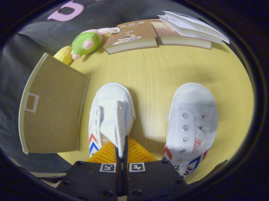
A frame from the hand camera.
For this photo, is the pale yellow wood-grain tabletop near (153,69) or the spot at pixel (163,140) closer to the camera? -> spot at pixel (163,140)
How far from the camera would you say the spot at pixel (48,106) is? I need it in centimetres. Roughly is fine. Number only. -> 13
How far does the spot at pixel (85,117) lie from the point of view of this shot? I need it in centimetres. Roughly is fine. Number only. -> 23
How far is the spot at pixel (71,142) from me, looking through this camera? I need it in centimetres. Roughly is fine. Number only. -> 18
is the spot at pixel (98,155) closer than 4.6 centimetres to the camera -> No.
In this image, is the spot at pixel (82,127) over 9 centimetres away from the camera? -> Yes.
